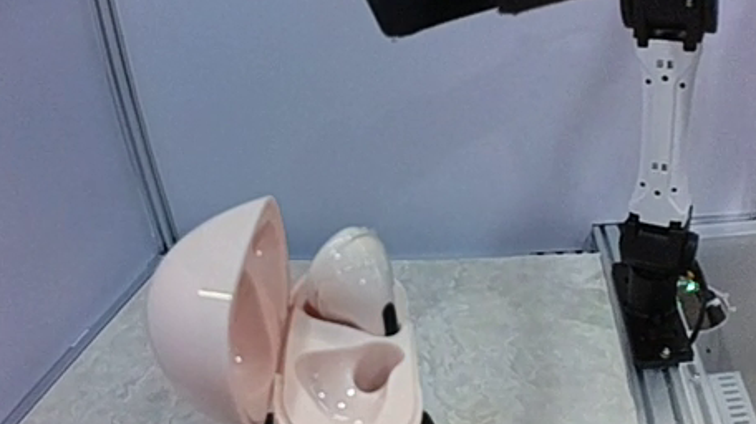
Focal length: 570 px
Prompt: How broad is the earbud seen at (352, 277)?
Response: I'd estimate 1.4 cm.

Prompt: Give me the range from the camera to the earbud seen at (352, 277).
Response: Estimated at 8.7 cm.

